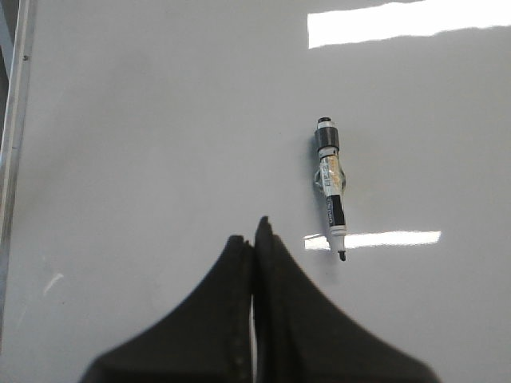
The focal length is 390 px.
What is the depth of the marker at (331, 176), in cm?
37.6
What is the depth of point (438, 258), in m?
0.368
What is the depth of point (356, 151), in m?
0.400
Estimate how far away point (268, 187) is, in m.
0.396
